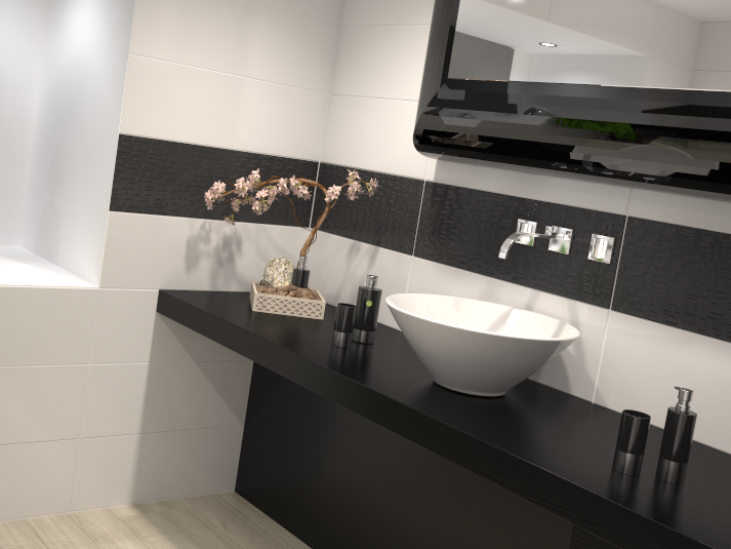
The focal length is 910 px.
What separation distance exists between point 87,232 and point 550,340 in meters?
1.81

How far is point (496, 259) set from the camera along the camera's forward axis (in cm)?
301

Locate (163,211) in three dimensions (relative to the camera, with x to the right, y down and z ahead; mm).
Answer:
(-750, -232, 3350)

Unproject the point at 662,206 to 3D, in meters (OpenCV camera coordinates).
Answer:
(0.83, -0.19, 2.55)

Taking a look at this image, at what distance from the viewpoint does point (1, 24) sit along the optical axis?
12.0 feet

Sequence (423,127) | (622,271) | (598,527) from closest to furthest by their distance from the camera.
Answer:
(598,527), (622,271), (423,127)

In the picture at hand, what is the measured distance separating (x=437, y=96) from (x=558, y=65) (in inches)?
19.0

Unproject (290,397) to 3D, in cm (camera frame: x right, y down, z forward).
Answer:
(-29, 48, 354)

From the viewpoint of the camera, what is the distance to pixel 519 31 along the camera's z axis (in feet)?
8.60

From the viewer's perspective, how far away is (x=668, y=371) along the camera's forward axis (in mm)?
2522

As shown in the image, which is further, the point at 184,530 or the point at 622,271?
the point at 184,530

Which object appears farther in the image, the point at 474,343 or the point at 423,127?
the point at 423,127

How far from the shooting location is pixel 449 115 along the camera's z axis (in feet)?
9.37

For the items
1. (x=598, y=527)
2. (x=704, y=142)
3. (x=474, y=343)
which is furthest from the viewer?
(x=474, y=343)

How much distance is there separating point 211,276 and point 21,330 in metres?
0.75

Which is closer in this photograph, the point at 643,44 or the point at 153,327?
the point at 643,44

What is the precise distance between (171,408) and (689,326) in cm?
198

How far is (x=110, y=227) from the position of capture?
3.23 metres

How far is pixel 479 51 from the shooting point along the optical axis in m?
2.74

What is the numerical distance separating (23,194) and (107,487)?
4.30 feet

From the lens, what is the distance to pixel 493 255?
9.90ft

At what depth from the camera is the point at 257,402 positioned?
3.71 meters

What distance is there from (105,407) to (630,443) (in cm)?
203
